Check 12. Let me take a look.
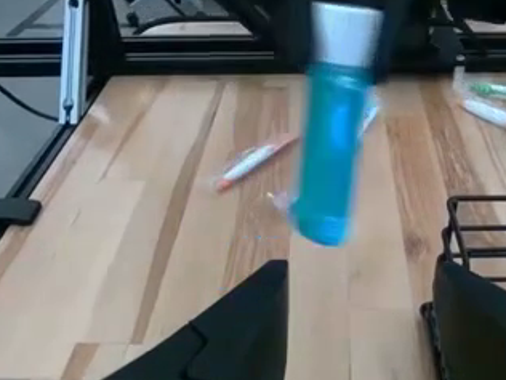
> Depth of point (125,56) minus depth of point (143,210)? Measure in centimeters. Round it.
20 cm.
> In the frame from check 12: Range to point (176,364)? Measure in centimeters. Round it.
6 cm or so.
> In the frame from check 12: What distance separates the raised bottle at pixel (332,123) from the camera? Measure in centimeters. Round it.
It's roughly 19 cm from the lens.
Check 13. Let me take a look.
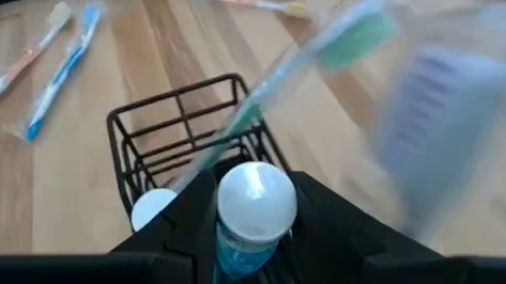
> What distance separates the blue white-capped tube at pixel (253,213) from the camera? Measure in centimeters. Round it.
Roughly 9 cm.
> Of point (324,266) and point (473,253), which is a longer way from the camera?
Point (473,253) is further.
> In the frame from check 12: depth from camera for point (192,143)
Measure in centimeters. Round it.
The camera is 52 cm from point (192,143).
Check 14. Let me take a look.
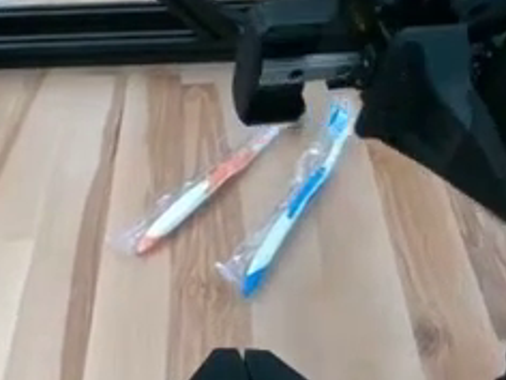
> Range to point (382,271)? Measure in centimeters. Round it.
I'd estimate 42 cm.
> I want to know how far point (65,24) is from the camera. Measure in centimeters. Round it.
Around 60 cm.
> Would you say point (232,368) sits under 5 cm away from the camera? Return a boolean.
False
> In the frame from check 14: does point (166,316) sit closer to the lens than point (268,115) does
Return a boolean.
False
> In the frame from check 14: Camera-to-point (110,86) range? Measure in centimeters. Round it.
The camera is 56 cm from point (110,86).
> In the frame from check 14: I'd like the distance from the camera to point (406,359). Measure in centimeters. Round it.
37 cm, roughly.
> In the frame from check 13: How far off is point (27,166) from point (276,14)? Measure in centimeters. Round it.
29 cm
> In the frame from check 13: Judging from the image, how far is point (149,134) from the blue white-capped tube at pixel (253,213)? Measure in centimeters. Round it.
It comes to 22 cm.
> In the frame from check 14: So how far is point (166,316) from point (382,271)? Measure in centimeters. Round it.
I'd say 13 cm.
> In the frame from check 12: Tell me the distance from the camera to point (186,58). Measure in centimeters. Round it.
It's roughly 63 cm from the lens.
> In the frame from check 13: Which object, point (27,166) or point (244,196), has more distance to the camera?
My answer is point (27,166).
